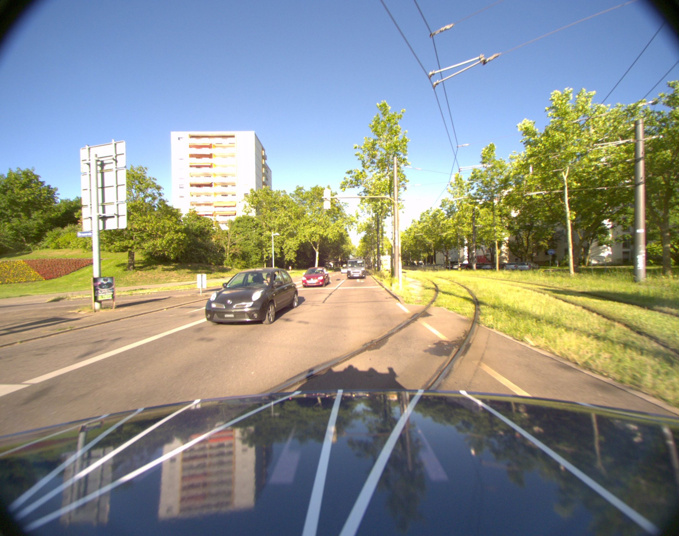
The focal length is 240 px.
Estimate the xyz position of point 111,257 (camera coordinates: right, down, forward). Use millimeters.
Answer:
(-27344, -1526, 28492)

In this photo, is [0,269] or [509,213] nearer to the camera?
[0,269]

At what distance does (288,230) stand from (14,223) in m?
36.3

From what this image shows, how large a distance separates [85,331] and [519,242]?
6362 cm

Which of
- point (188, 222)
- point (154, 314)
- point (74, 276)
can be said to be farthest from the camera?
point (188, 222)

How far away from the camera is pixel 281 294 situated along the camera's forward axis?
722 cm

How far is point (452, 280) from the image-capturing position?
1667cm

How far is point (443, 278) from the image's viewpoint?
18.8 meters

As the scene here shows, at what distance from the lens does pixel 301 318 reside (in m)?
7.43

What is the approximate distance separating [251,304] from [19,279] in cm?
3034

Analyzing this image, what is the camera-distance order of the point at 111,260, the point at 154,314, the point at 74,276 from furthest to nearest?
the point at 111,260, the point at 74,276, the point at 154,314

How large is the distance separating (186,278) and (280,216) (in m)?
24.4

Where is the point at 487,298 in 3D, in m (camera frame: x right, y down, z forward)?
(5.47, 1.05, 8.90)

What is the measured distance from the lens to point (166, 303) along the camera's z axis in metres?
11.3

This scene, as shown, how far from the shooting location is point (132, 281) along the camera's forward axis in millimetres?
24131

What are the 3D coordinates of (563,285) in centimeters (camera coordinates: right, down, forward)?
(1105, 74, 1185)

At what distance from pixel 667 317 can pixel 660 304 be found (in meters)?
1.91

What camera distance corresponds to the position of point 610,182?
79.8ft

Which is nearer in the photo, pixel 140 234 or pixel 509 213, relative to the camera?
pixel 140 234

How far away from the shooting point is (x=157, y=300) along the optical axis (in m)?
13.0

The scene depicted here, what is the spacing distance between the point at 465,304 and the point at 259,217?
172 ft

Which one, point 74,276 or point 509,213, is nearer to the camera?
point 74,276

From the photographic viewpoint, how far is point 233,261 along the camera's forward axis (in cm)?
3828
